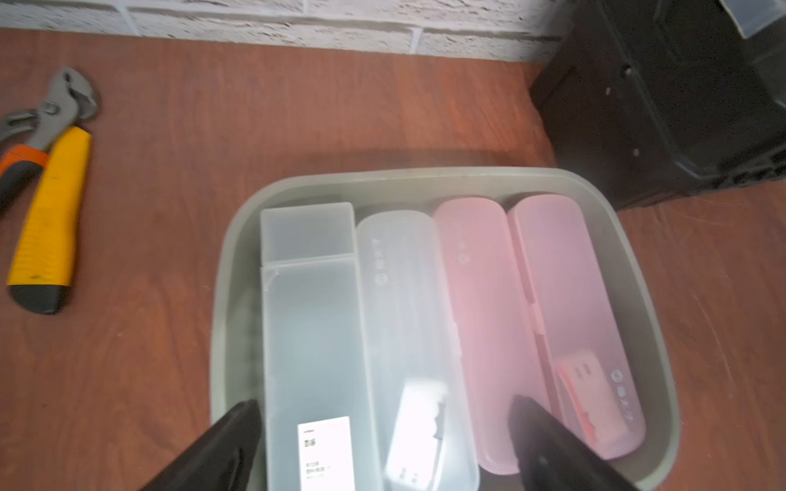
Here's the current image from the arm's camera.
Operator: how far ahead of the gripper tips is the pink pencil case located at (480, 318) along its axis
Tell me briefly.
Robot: I'd say 12.9cm.
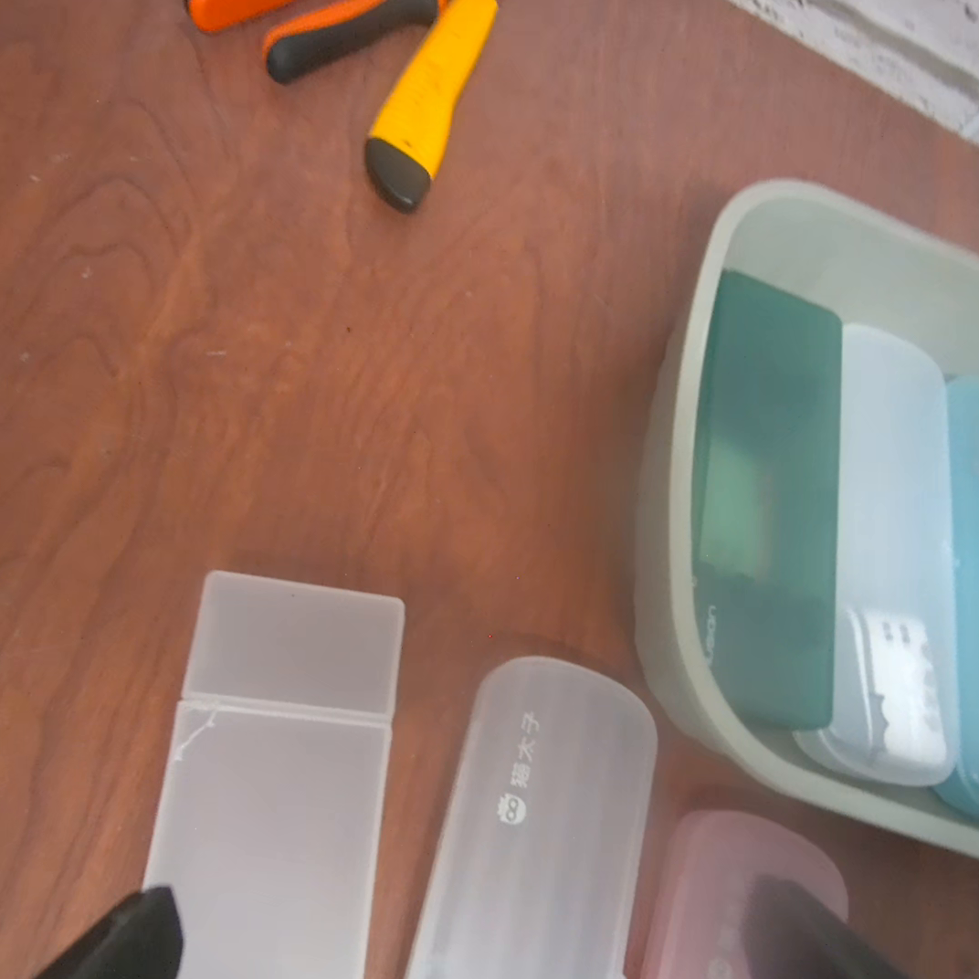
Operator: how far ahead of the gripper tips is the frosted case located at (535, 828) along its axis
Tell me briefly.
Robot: I'd say 9.8cm.
